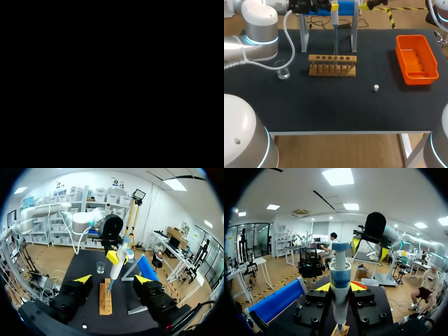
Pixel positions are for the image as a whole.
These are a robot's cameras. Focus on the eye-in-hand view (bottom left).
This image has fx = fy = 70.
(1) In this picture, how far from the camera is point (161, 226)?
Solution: approximately 2.51 m
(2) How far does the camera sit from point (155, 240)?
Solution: approximately 2.63 m
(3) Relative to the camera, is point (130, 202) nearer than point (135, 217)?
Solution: yes
